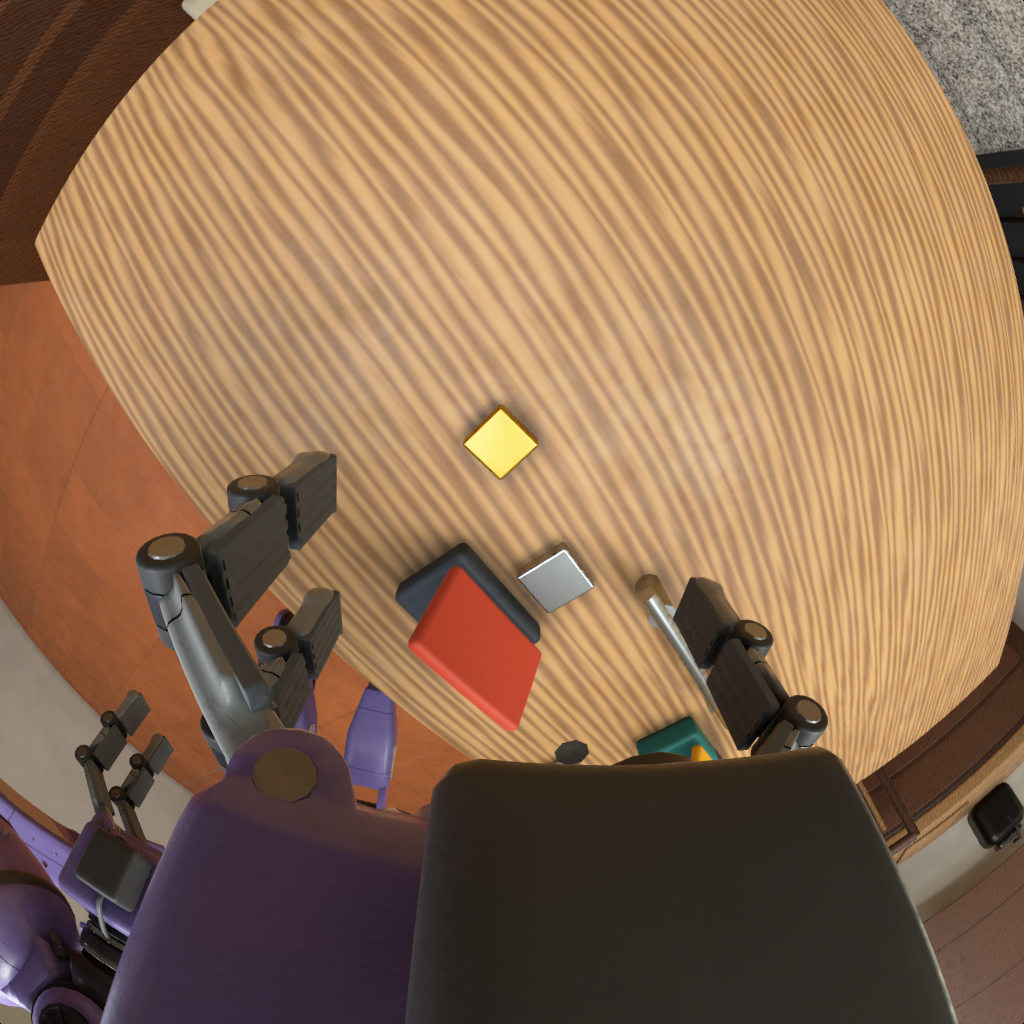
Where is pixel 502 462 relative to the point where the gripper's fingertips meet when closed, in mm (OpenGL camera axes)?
(-9, 64, -205)

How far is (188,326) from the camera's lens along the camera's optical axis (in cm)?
31.3

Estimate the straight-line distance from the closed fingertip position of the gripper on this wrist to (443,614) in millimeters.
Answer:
193

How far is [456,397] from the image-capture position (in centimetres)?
35.2

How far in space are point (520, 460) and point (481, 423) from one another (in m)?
0.044

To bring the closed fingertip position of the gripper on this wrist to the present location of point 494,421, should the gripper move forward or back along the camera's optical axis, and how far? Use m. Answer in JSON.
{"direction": "forward", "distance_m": 0.191}

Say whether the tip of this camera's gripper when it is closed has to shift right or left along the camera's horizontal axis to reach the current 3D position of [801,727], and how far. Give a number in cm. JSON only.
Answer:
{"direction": "right", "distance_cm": 7.3}

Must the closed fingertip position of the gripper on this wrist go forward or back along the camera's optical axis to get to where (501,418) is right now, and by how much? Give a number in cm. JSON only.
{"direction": "forward", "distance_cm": 19.0}

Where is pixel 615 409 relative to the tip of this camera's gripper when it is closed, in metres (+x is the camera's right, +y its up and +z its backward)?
(0.087, 0.111, -0.204)

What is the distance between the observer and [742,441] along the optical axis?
0.367 m

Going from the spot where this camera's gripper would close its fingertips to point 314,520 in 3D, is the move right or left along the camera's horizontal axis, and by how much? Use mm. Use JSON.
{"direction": "left", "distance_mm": 61}

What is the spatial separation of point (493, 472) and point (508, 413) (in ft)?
0.168

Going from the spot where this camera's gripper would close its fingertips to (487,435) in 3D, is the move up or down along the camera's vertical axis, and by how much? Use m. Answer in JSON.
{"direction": "up", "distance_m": 0.085}

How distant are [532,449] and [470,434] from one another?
5.2 cm

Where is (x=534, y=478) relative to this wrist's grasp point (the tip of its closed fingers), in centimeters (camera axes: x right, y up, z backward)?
(1.9, 5.3, -23.0)

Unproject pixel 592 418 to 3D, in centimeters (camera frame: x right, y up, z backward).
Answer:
(6.8, 7.9, -36.0)

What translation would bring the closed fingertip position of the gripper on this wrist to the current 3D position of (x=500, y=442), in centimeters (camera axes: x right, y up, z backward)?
(-1.1, 8.0, -19.8)

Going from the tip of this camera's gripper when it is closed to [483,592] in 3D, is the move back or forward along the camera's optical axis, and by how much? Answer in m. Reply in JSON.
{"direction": "forward", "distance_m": 0.222}

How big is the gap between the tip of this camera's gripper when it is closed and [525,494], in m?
0.240

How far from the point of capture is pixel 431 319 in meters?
0.325
